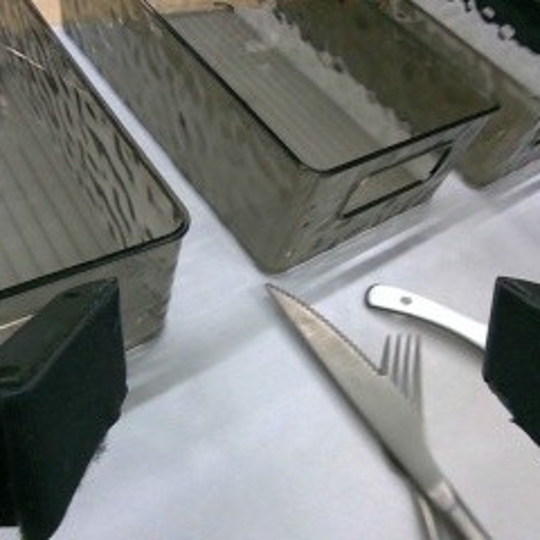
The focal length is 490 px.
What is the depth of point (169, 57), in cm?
25.2
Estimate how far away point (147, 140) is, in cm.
30.1
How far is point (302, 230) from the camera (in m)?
0.236
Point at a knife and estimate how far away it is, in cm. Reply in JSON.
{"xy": [392, 419], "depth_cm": 22.2}
